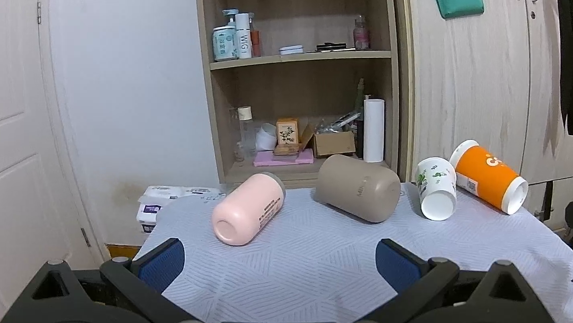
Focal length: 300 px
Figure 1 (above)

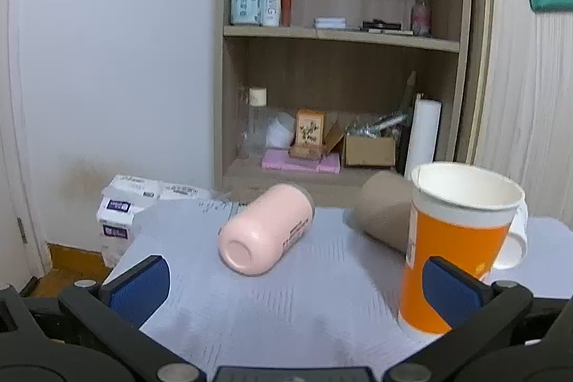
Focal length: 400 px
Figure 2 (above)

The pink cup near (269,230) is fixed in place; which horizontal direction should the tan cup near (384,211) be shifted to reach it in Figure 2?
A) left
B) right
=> A)
